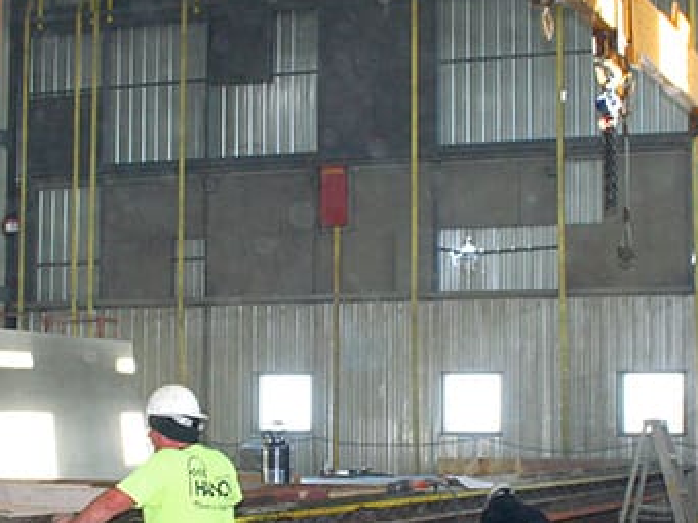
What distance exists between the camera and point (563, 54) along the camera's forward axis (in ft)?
66.3

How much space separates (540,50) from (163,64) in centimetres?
565

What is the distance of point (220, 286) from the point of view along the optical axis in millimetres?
21438

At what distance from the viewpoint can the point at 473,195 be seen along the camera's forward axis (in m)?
20.4

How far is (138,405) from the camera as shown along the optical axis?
682 inches

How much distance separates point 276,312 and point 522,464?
16.3 ft

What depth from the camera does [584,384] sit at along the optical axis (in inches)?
775

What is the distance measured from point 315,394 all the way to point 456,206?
3.26 metres

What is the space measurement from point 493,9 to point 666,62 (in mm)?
9265

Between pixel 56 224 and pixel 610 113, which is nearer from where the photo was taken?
pixel 610 113

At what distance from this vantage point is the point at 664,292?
19406mm

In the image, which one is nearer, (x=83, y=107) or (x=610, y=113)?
(x=610, y=113)

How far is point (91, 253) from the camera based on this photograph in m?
22.3

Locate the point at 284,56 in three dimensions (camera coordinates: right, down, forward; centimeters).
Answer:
(-93, -294, 2154)

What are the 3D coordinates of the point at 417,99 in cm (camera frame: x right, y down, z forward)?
(93, -221, 2052)

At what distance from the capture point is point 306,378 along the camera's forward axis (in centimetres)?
2093

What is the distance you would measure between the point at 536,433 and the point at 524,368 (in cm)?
87

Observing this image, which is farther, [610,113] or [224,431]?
[224,431]

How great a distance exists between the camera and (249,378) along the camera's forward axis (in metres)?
21.1

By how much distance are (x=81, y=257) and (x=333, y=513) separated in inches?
559

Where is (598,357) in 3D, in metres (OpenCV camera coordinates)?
(3.24, 1.26, 19.66)
